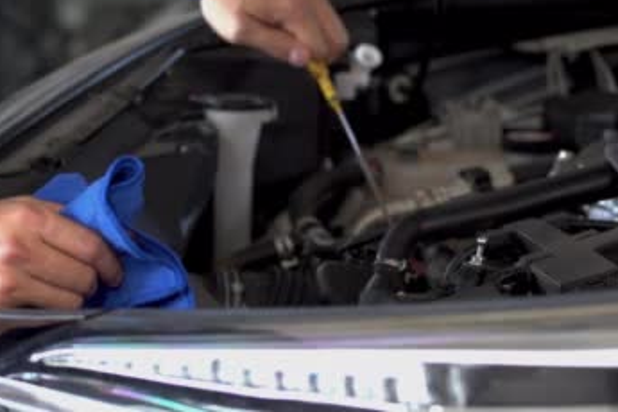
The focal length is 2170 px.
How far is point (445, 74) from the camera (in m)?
2.487
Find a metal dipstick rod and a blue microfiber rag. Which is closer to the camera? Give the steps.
Metal dipstick rod: at (346, 128), depth: about 214.0 cm
Blue microfiber rag: at (120, 235), depth: about 161.7 cm
Compare the depths: 161.7 < 214.0
Closer: blue microfiber rag
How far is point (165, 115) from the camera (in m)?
2.129
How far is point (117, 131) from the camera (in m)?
2.052
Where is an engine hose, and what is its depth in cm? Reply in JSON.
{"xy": [480, 219], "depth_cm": 182.9}
